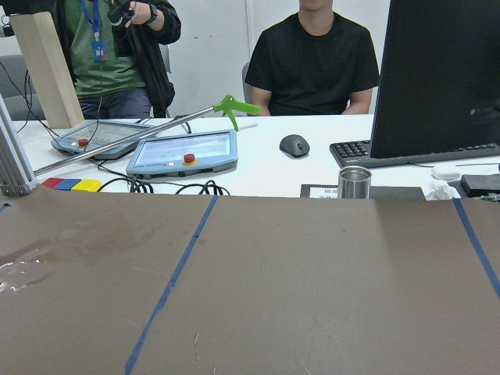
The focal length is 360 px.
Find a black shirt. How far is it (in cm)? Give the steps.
Position in the image: (311, 73)
Opposite edges: (249, 65), (376, 62)
Size in the image = sqrt((376 - 249)**2 + (65 - 62)**2) = 127 px
True size ~ 49.6 cm
Distance = focal length * true size / size in the image = 360 * 49.6 / 127 = 140.6 cm
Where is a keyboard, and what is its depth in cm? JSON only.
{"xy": [348, 152], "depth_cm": 94.5}
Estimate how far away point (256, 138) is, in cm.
112.5
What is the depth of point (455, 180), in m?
0.797
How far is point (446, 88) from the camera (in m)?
0.596
